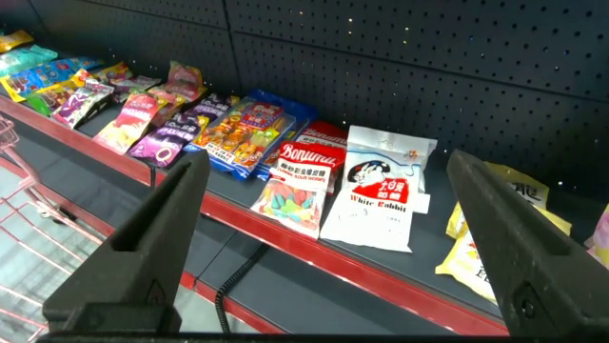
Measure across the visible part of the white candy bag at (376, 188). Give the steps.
True span ≈ 13.9 cm
Edge pixels: (343, 183), (428, 197)
Span in the image = √((428 − 343)² + (197 − 183)²) = 86 px
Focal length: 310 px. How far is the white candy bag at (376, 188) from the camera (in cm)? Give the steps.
Depth = focal length × true span ÷ span in the image = 310 × 13.9 ÷ 86 = 50.1 cm
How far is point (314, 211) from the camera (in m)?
0.51
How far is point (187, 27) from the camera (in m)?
0.73
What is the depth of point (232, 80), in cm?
77.4
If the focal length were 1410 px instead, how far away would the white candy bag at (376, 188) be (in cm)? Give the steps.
Depth = focal length × true span ÷ span in the image = 1410 × 13.9 ÷ 86 = 227.9 cm
